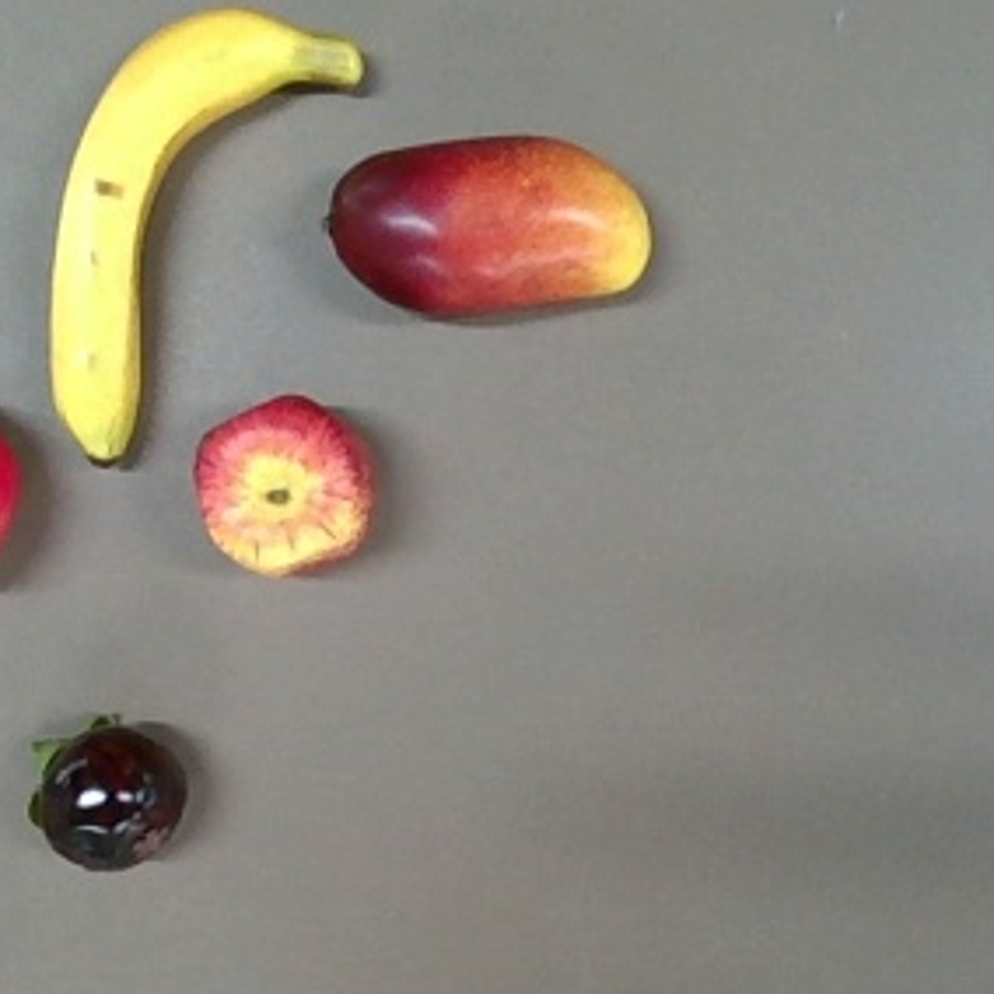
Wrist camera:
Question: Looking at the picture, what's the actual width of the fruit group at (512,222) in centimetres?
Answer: 6

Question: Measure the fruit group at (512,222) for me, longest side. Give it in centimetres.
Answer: 12

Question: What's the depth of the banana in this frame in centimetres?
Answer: 52

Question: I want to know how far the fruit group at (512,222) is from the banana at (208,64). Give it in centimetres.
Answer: 13

